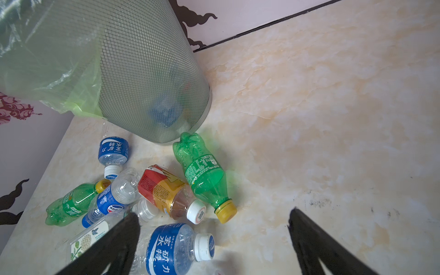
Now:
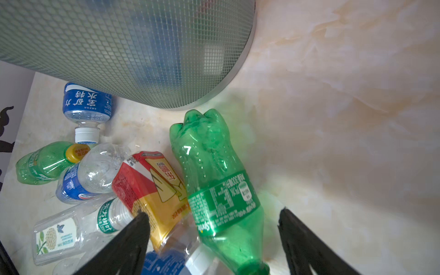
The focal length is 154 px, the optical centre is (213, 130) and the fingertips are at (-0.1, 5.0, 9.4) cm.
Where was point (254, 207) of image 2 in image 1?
[218, 167]
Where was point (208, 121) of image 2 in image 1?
[192, 136]
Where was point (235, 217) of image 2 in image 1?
[208, 169]
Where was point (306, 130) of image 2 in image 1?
[241, 135]
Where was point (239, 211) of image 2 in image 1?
[210, 167]
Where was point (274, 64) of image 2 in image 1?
[223, 110]
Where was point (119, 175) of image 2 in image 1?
[143, 177]
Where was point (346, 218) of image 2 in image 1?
[266, 168]
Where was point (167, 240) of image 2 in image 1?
[173, 204]
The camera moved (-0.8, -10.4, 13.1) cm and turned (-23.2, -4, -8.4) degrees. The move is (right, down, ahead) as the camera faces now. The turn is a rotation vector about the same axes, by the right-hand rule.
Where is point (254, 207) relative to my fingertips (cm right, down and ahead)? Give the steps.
Match in image 1: (218, 167)
Lens distortion: small
With the camera's turn undone = (218, 167) rotated by (23.2, 4, 8.4) degrees = (228, 105)
Shift in y = 105 − 207 = -102 px
Pixels from centre = 105 − 130 = -25 px
Depth = (focal length × move down − pixels from centre × move ahead) / shift = (154 × (-10.4) − (-25) × 13.1) / (-102) = (-1601.6 − (-327.5)) / (-102) = -1274.1 / (-102) = 12.5 cm
Right of the camera ≈ 3.3 cm
Down from the camera ≈ 5.9 cm
From the fingertips = (right, down, depth) − fingertips = (3.3, 5.9, 12.5) − (-0.1, 5.0, 9.4) = (3.4, 0.9, 3.1) cm
Would the fingertips close on that exact spot? no
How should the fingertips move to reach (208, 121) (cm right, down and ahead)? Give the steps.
Match in image 1: (192, 136)
Lens distortion: small
With the camera's turn undone = (192, 136) rotated by (23.2, 4, 8.4) degrees = (206, 69)
Shift in y = 69 − 121 = -52 px
Pixels from centre = 69 − 130 = -61 px
Depth = (focal length × move down − pixels from centre × move ahead) / shift = (154 × (-10.4) − (-61) × 13.1) / (-52) = (-1601.6 − (-799.1)) / (-52) = -802.5 / (-52) = 15.4 cm
Right of the camera = (x − centre x) × depth / focal length = (208 − 213) × 15.4 / 154 = -0.5 cm
Down from the camera = (y − centre y) × depth / focal length = (121 − 130) × 15.4 / 154 = -0.9 cm
From the fingertips = (right, down, depth) − fingertips = (-0.5, -0.9, 15.4) − (-0.1, 5.0, 9.4) = (-0.4, -5.9, 6.0) cm
Would the fingertips close on that exact spot? no
